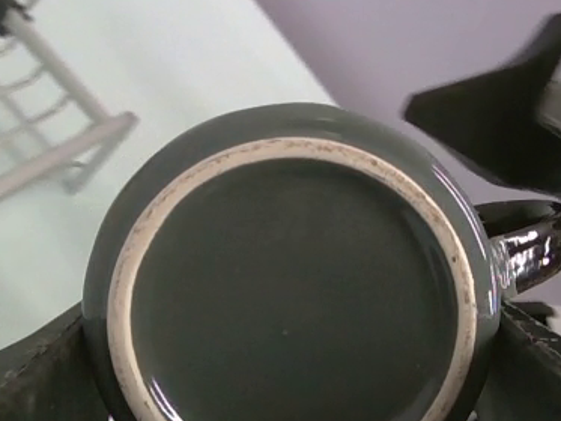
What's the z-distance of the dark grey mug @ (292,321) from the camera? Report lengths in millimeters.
About 115 millimeters from the camera.
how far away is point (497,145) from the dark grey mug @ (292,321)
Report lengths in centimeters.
It comes to 22.0 centimeters.
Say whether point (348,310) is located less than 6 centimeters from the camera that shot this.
no
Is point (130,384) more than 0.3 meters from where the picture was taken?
no
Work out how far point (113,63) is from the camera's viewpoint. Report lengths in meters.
About 0.508 meters from the camera.
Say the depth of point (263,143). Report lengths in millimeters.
The depth is 112 millimeters.
